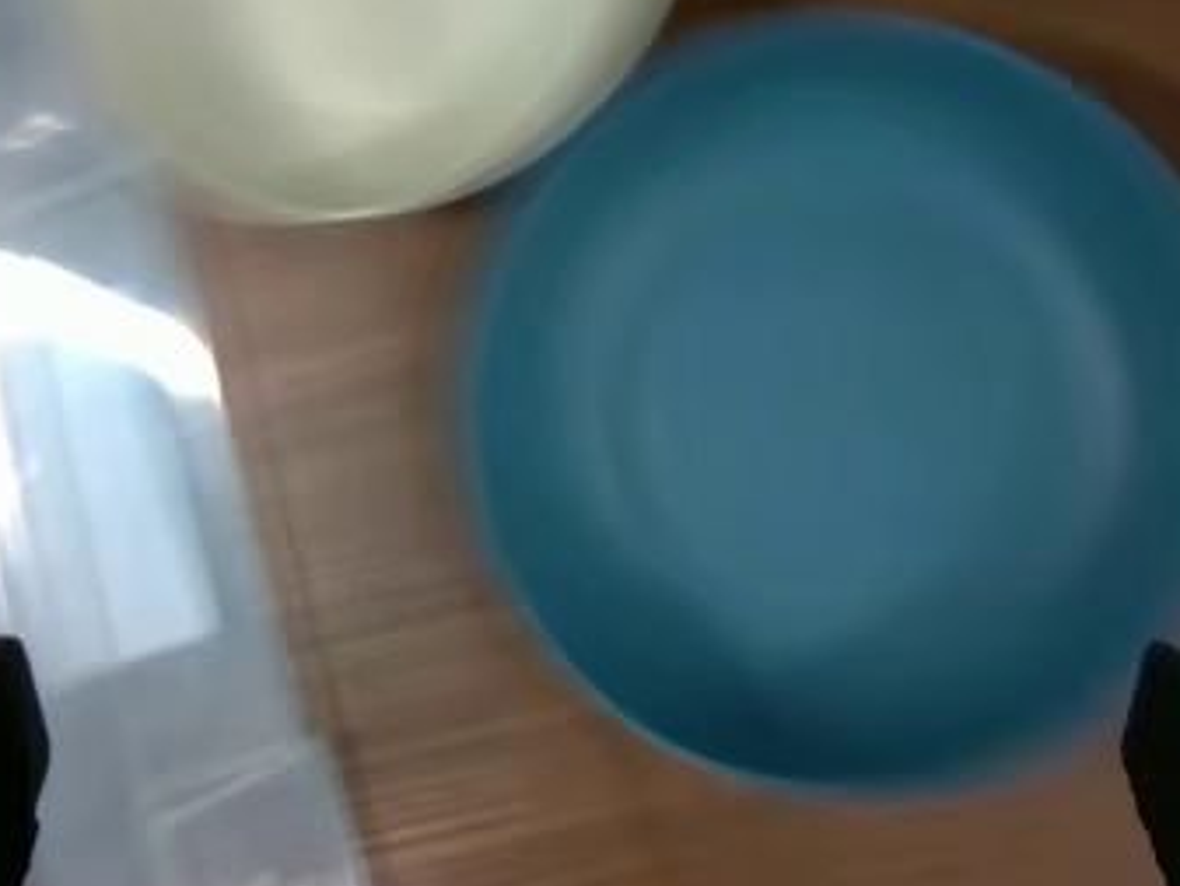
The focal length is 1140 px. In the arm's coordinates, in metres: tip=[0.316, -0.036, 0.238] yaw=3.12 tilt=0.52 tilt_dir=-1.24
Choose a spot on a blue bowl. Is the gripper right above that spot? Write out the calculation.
Blue bowl: pixel (870, 435)
Spot straight below the gripper: (781, 446)
Error right in the image ≈ 0.025 m
Error up in the image ≈ 0.004 m
Image right, in the arm's axes = (cos(yaw), sin(yaw)) = (cos(3.12), sin(3.12)) = (-1.000, 0.022)
Image up, in the arm's axes = (-sin(yaw), cos(yaw)) = (-0.022, -1.000)
Move = error right * image right + error up * image up = 0.025 * (-1.000, 0.022) + 0.004 * (-0.022, -1.000) = (-0.025, -0.003) m
New position = tip + move = (0.316, -0.036) + (-0.025, -0.003) = (0.291, -0.039) m
Distance to move = sqrt((-0.025)^2 + (-0.003)^2) = 0.025 m
Lined up (within 0.02 m)? 0.025 >= 0.02, so no
